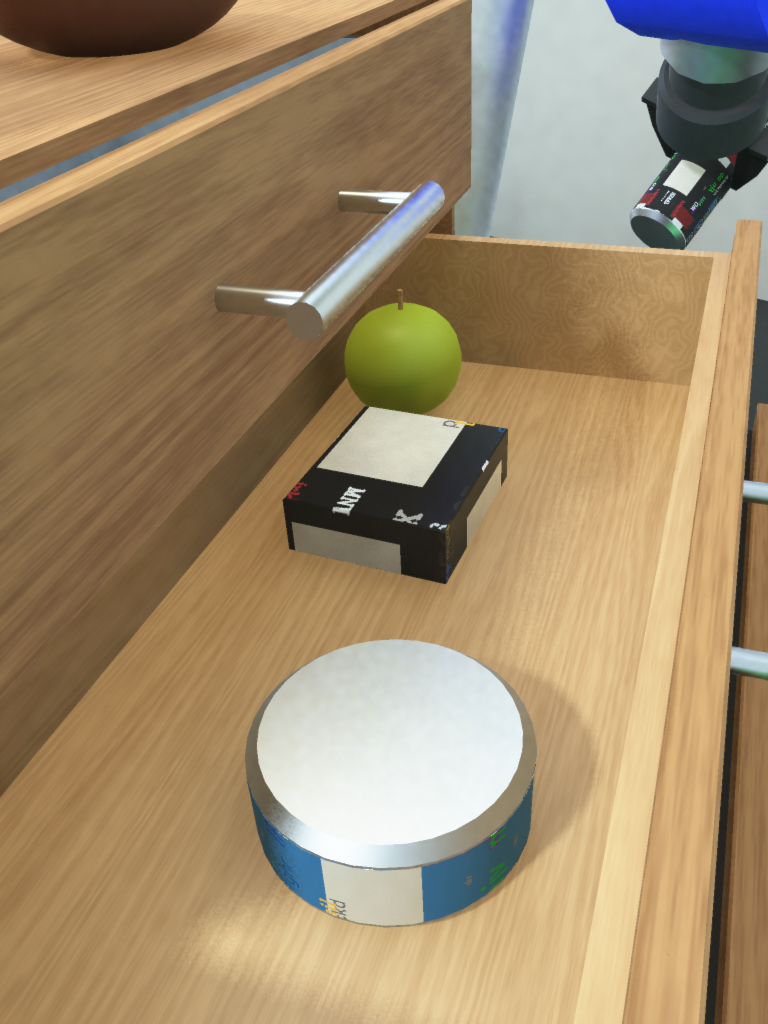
Along the depth axis, the box seen at (398,493) lies beyond point (95,778) by 0.08 m.
The z-distance from the camera to the can seen at (392,781) is 0.25 m.
How much farther point (597,473) is than point (233,751) from the camera: 0.13 m.
